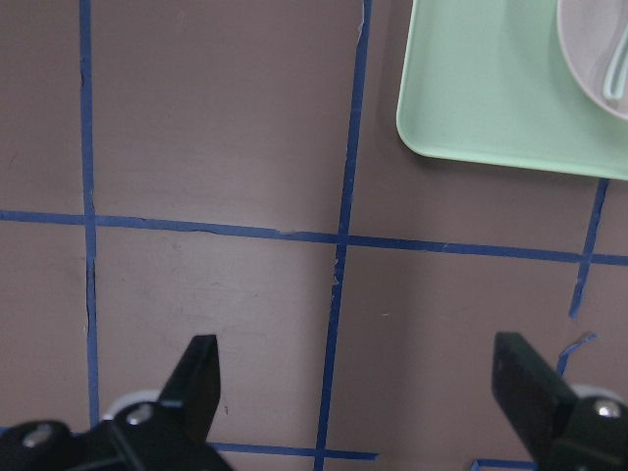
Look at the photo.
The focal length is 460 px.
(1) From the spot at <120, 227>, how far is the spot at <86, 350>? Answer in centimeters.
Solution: About 14 centimeters.
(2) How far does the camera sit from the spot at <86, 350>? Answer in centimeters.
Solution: About 46 centimeters.
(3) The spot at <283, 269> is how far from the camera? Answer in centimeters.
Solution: About 44 centimeters.
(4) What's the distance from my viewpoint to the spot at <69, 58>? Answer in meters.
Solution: About 0.40 meters.
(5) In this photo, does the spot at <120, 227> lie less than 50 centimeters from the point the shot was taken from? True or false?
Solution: True.
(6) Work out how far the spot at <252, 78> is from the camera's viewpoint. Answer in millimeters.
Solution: About 405 millimeters.
